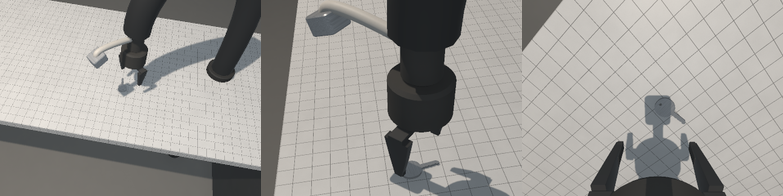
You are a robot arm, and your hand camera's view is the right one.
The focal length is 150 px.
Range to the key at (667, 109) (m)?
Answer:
0.200
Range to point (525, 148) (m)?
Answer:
0.238
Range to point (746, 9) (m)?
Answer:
0.157
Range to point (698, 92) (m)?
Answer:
0.193
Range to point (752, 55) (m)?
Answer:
0.174
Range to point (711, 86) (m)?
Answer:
0.189
